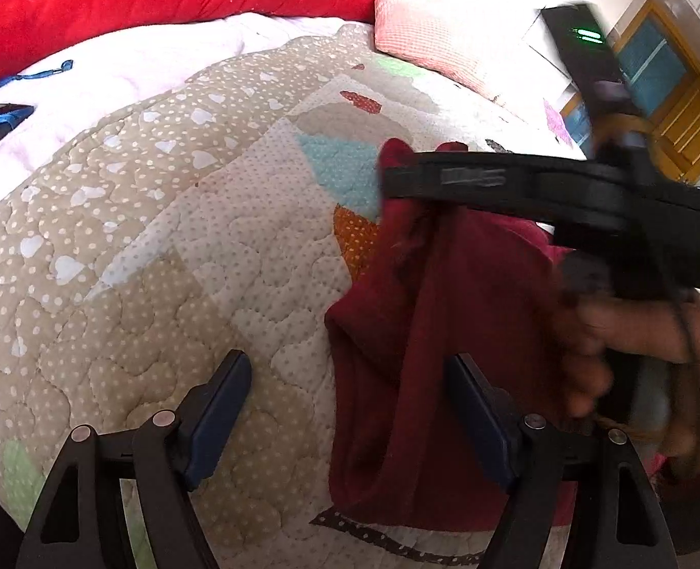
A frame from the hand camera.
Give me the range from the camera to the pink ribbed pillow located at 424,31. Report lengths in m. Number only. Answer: 0.360
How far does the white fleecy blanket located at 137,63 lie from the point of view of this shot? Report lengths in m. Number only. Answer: 0.188
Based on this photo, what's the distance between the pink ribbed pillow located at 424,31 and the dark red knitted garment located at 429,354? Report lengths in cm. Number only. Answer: 49.6
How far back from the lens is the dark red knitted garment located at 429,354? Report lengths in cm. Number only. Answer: 10.7
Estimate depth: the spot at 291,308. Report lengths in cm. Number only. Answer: 12.8
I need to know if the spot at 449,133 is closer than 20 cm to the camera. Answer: no
